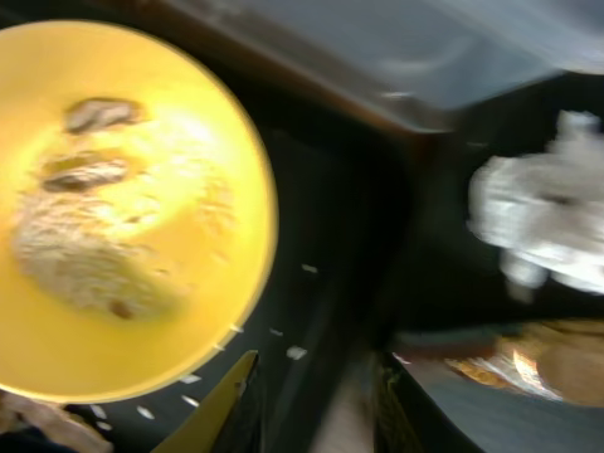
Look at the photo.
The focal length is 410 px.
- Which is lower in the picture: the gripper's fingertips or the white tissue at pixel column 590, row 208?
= the gripper's fingertips
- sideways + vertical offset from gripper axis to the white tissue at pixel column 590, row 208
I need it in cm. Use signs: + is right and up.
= 10.2, 1.2
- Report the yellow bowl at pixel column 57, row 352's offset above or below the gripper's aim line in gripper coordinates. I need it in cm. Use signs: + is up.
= -3.6
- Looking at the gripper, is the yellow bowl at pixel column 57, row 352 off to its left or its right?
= left
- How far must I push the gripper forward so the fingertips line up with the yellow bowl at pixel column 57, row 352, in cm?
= 4.4
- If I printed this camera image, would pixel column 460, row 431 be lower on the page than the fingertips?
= yes
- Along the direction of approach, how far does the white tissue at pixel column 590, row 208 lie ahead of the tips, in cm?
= 7.0
